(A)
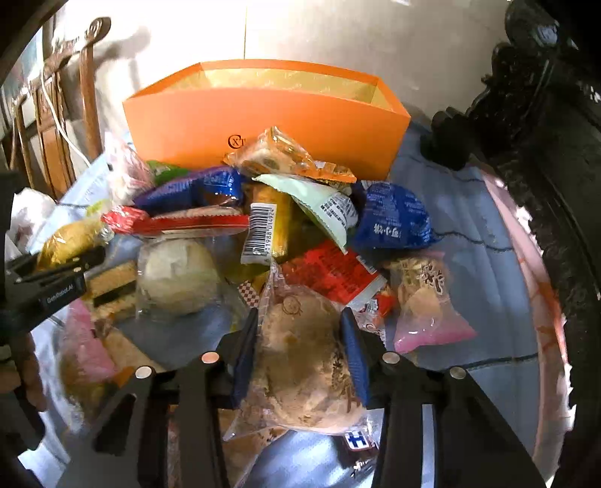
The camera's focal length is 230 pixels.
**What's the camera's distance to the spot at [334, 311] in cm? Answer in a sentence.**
The depth is 11.7 centimeters.

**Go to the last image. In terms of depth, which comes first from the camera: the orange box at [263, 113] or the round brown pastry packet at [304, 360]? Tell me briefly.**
Going with the round brown pastry packet.

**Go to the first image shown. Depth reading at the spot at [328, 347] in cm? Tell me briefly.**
10.3 centimeters from the camera.

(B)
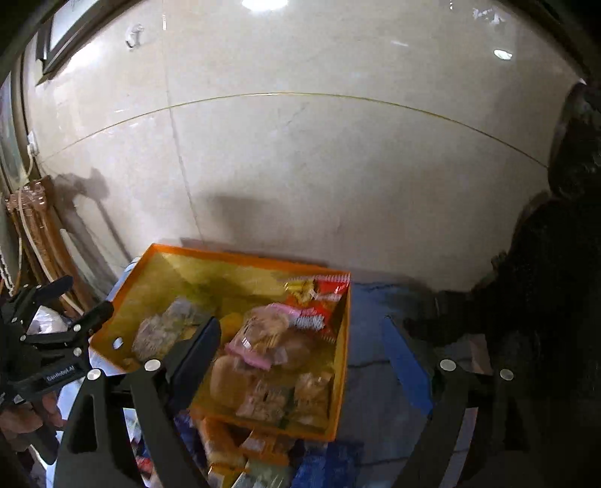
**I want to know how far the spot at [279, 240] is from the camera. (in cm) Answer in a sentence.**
The depth is 36.1 centimeters.

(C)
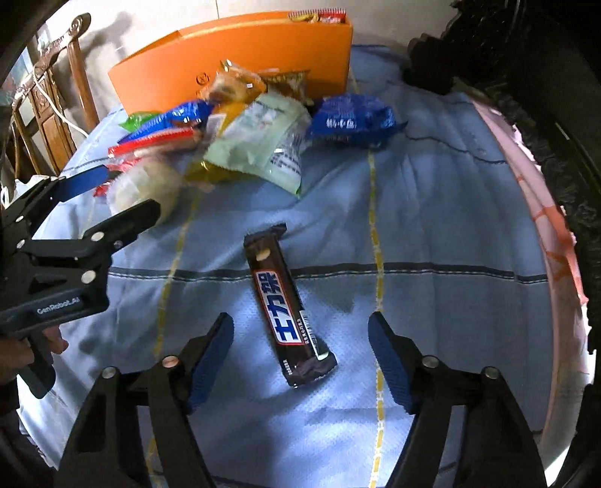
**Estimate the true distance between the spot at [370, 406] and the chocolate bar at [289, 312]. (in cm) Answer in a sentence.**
I'd say 8.0 centimeters.

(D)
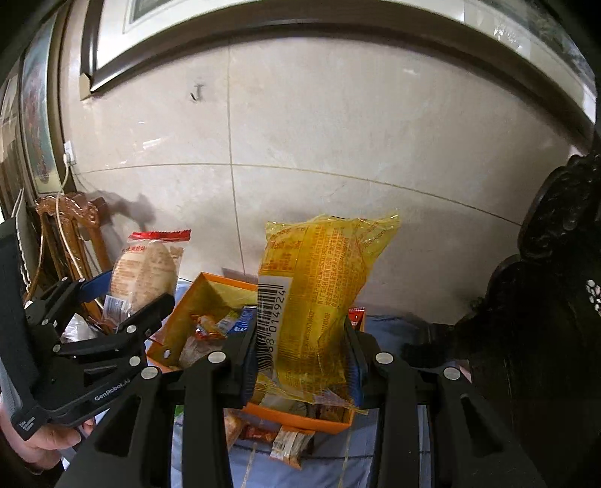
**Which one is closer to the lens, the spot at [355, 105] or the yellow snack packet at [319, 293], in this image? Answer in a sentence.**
The yellow snack packet at [319, 293] is closer.

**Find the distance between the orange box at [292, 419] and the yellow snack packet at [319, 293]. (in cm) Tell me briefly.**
26.9 centimeters

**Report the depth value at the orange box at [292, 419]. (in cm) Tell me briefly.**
About 25.9 centimeters.

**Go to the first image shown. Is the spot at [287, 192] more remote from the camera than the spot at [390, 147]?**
no

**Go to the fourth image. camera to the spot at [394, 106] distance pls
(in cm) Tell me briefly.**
Looks like 23.6 centimeters.

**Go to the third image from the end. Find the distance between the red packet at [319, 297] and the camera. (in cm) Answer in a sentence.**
It's 30.0 centimeters away.

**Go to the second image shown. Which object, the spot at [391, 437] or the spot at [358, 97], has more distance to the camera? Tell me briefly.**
Looks like the spot at [391, 437].

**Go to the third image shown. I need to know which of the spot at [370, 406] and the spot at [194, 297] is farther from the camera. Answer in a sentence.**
The spot at [194, 297] is deeper.

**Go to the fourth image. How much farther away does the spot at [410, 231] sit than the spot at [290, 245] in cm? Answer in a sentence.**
The spot at [410, 231] is farther by 23.9 centimeters.

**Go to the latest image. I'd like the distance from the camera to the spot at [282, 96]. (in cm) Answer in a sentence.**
Its depth is about 26.1 centimeters.

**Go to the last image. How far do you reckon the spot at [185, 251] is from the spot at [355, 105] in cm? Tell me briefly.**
46.9 centimeters or so.

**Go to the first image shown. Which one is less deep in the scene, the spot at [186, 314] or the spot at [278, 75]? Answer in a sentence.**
The spot at [186, 314] is the nearer one.

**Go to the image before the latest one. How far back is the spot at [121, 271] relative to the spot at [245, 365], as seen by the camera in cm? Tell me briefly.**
About 2.7 centimeters further away.

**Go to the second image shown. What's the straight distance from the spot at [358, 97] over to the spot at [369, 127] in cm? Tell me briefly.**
Looks like 3.7 centimeters.

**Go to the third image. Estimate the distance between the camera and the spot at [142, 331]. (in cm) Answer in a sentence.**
The spot at [142, 331] sits about 13.7 centimeters away.

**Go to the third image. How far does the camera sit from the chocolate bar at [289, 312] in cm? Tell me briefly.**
Estimated at 13.0 centimeters.

